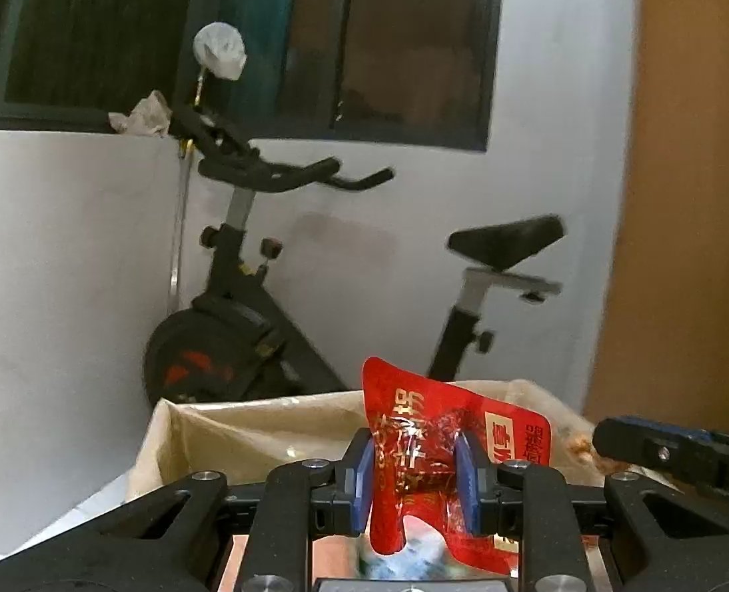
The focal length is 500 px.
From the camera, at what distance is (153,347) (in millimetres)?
1253

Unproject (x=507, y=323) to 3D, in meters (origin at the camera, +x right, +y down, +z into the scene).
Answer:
(0.352, 0.067, 1.202)

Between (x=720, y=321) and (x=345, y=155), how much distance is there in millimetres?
987

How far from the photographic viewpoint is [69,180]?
1.040m

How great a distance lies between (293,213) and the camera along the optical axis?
1.362 metres

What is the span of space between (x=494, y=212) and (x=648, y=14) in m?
0.687

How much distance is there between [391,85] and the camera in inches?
51.71

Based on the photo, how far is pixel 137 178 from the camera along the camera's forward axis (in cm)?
127.2

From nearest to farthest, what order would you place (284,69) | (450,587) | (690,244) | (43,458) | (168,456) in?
(450,587)
(168,456)
(690,244)
(43,458)
(284,69)

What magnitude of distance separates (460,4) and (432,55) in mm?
170

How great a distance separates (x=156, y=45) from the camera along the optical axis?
1.348 metres

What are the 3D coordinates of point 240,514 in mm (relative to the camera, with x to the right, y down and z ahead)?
(-26, 43, 92)

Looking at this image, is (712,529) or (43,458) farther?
(43,458)

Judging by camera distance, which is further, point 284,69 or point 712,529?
point 284,69

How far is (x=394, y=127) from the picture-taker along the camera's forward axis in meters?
1.320

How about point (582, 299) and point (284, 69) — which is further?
point (284, 69)

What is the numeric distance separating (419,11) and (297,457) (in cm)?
129.5

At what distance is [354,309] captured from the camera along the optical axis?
4.402ft

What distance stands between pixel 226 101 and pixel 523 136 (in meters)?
0.928

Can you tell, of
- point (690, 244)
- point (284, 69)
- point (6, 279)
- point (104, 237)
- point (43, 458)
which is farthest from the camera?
point (284, 69)

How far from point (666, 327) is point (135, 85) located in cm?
147.9

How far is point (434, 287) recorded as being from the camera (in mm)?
1254

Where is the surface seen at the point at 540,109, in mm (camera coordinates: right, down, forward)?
(415, -459, 1103)
